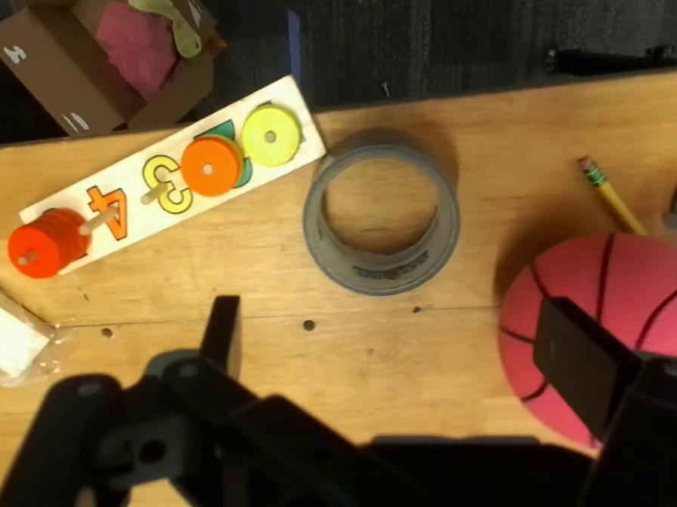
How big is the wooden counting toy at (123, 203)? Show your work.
Real size ≈ 20.9 cm
Opposite edges: (11, 258), (310, 114)
Size in the image = √((310 − 11)² + (258 − 114)²) = 332 px
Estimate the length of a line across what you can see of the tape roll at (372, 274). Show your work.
Real size ≈ 8.9 cm
Opposite edges: (319, 266), (437, 167)
Size in the image = √((437 − 319)² + (266 − 167)²) = 154 px
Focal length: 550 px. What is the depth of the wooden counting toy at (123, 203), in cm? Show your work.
Depth = focal length × real size ÷ size in the image = 550 × 20.9 ÷ 332 = 34.6 cm
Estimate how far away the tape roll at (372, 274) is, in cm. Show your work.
Depth = focal length × real size ÷ size in the image = 550 × 8.9 ÷ 154 = 31.8 cm
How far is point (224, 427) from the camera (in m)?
0.09
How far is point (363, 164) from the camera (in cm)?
35.5
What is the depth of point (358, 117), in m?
0.34
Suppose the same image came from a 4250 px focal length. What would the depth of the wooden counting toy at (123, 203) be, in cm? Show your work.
Depth = focal length × real size ÷ size in the image = 4250 × 20.9 ÷ 332 = 267.5 cm
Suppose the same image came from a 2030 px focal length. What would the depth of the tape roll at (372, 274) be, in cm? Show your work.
Depth = focal length × real size ÷ size in the image = 2030 × 8.9 ÷ 154 = 117.3 cm
